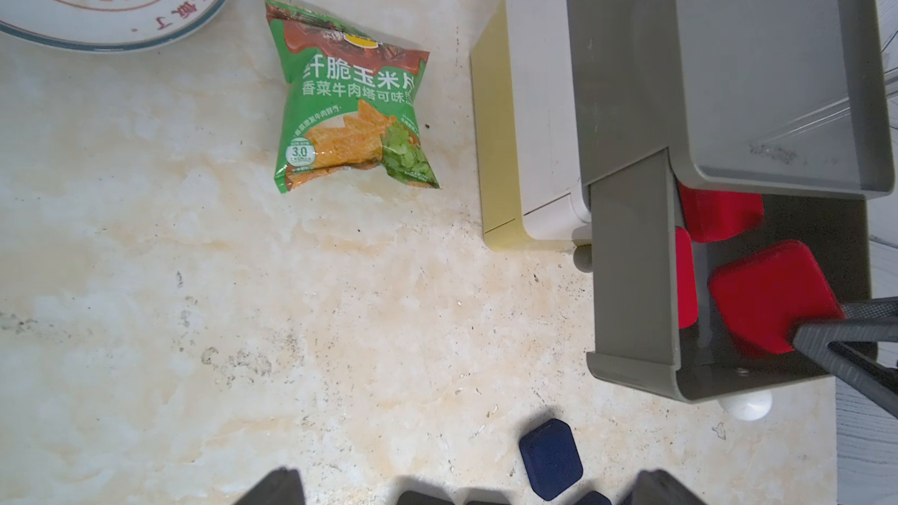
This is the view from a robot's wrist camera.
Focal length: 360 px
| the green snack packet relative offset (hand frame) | 76 millimeters left, 90 millimeters up and 239 millimeters forward |
